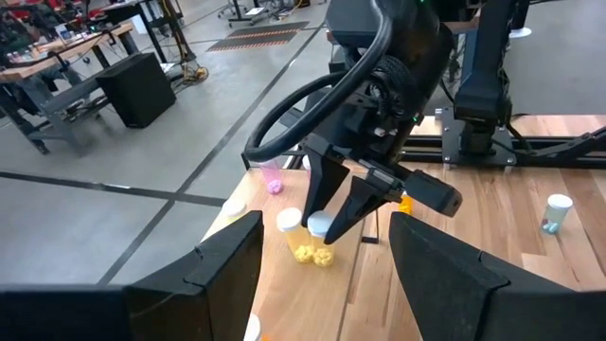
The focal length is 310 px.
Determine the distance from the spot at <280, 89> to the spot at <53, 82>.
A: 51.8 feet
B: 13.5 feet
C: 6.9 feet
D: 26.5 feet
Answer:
C
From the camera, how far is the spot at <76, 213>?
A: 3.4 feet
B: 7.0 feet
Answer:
B
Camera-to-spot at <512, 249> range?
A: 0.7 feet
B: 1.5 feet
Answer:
B
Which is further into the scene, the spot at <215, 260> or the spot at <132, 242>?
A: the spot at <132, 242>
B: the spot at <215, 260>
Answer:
A
